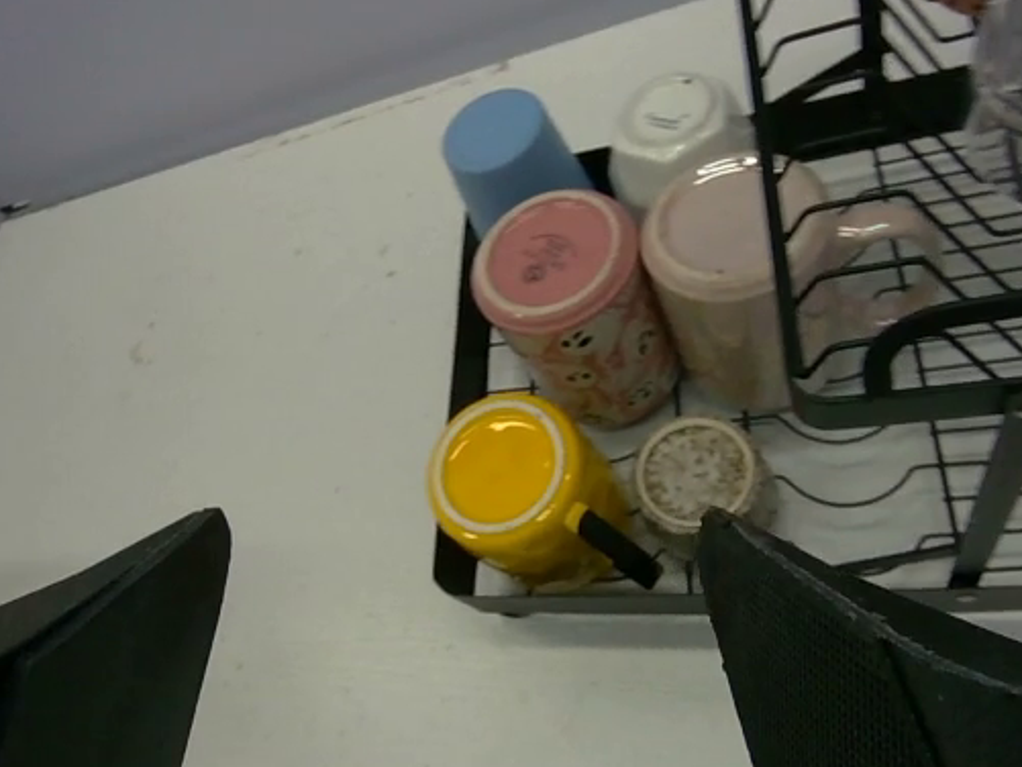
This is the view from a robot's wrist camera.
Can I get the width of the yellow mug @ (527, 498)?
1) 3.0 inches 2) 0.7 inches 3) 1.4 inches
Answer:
1) 3.0 inches
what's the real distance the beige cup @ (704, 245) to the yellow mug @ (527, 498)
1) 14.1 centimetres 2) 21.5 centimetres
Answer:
1) 14.1 centimetres
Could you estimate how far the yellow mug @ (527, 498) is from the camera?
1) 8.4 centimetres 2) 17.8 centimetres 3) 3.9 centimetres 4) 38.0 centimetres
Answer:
4) 38.0 centimetres
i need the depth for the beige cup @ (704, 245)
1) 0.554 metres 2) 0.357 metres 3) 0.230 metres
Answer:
2) 0.357 metres
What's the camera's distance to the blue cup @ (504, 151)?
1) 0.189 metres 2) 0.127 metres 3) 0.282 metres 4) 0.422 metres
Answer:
4) 0.422 metres
